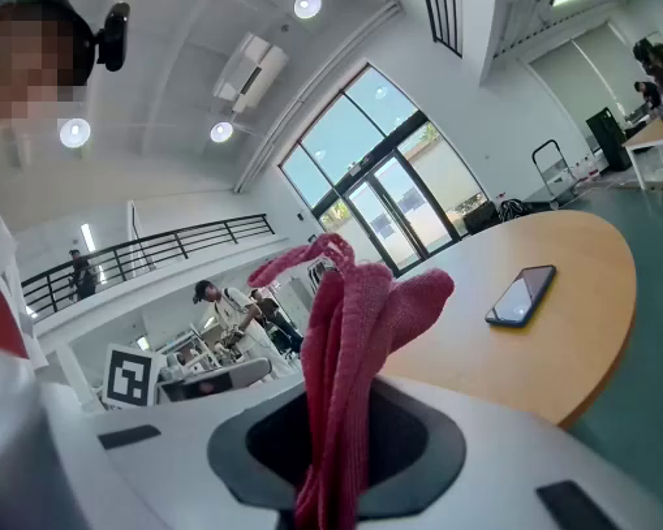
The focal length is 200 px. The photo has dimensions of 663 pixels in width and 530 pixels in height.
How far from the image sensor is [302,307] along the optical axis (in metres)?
4.834

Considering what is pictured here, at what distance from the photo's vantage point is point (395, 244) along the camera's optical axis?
4.547 meters

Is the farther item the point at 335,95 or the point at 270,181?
the point at 270,181

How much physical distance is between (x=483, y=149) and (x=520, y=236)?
3.972 m

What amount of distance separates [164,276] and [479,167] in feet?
20.006

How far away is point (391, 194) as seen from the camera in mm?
4209

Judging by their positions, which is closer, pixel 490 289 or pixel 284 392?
pixel 284 392

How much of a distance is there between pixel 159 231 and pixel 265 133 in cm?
324.9

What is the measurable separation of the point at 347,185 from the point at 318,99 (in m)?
2.181

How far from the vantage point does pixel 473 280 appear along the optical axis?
18.13 inches

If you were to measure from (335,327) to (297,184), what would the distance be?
5.420 metres

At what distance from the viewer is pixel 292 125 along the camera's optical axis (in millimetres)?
4277

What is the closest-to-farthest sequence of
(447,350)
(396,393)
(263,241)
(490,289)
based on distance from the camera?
(396,393), (447,350), (490,289), (263,241)

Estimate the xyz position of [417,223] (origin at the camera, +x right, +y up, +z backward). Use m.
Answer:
(1.926, 0.949, -4.156)

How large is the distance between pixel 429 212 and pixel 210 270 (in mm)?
4703

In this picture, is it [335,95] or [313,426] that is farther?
[335,95]

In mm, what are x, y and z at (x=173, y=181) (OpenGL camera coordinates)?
(-3590, 1905, -3668)

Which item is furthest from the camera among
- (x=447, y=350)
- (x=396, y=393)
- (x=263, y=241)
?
(x=263, y=241)

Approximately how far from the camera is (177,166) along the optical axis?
3801 mm

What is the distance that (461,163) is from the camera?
3310mm

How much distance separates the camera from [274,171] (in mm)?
4902

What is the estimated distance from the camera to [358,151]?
4150 mm

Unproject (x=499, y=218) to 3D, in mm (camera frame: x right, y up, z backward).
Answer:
(3094, 897, -2908)
